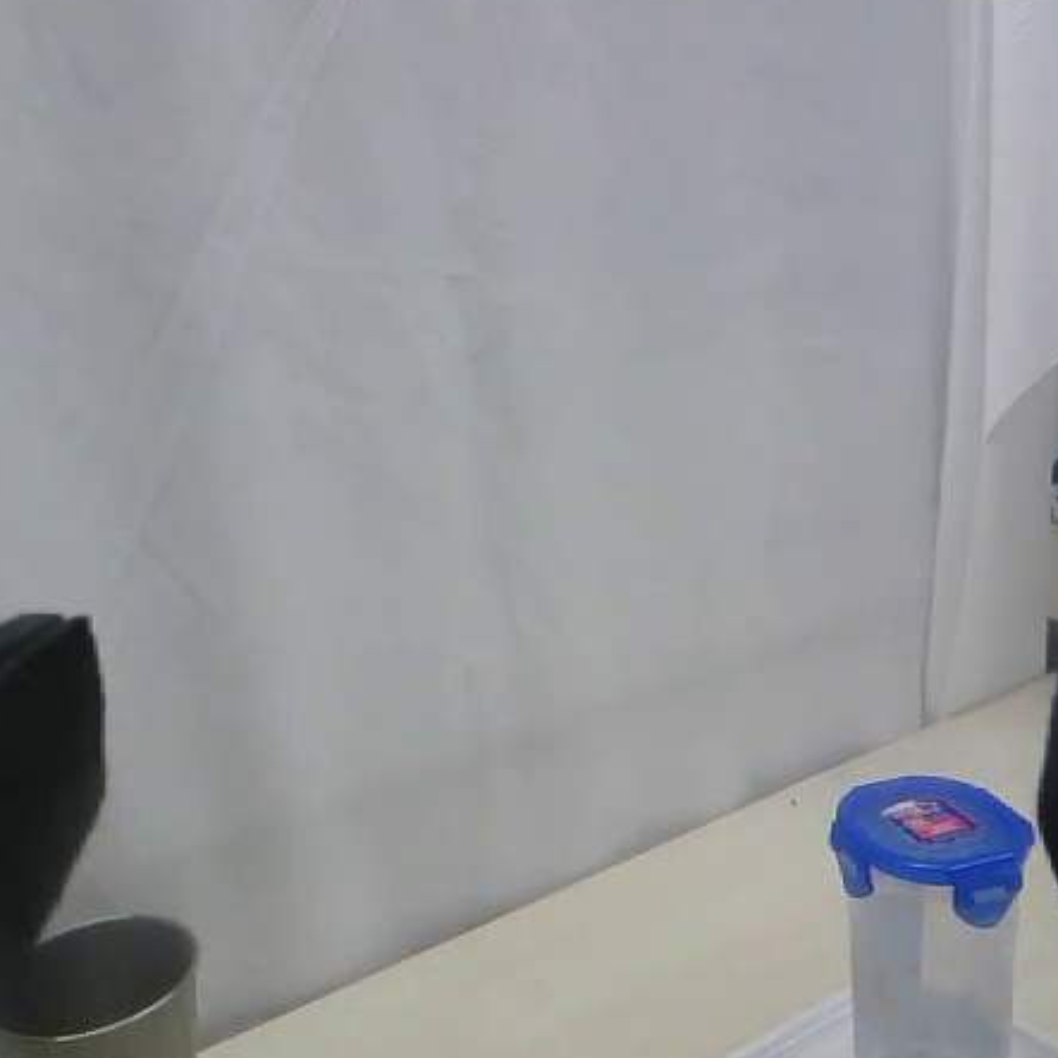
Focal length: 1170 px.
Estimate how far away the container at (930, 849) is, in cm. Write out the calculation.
Physical size ≈ 7.3 cm
Opposite edges: (851, 925), (1016, 925)
Apparent size = 1016 - 851 = 165 px
Depth = focal length · physical size / apparent size = 1170 · 7.3 / 165 = 51.8 cm
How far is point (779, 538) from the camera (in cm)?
94.0
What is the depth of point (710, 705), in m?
0.917
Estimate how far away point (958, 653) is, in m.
1.079
